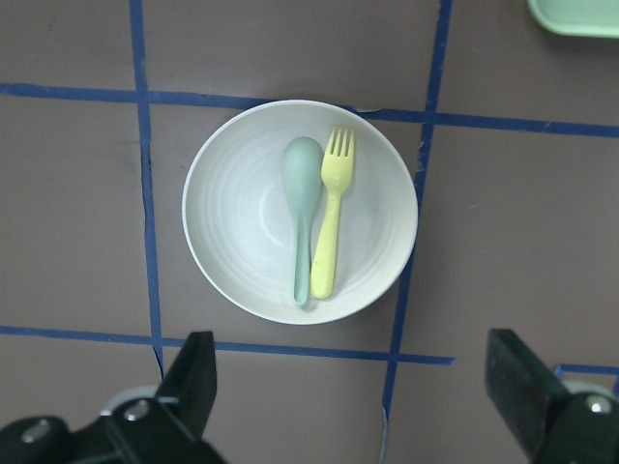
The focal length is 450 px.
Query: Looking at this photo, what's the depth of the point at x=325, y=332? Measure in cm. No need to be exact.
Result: Roughly 45 cm.
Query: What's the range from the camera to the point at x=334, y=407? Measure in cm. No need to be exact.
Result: Roughly 48 cm.
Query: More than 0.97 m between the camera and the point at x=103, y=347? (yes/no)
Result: No.
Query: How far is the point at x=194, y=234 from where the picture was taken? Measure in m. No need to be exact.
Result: Roughly 0.39 m.
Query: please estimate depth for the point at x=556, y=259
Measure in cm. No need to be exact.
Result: Roughly 42 cm.
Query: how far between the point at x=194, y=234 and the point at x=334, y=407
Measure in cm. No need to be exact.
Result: Roughly 24 cm.
